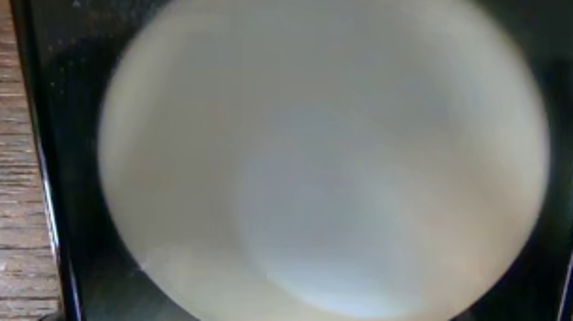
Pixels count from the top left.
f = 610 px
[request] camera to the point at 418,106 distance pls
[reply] About 6.9cm.
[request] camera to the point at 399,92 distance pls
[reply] About 6.9cm.
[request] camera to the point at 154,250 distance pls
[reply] About 8.0cm.
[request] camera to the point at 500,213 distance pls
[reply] About 7.5cm.
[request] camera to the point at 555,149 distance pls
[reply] About 7.2cm.
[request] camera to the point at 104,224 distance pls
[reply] About 7.9cm.
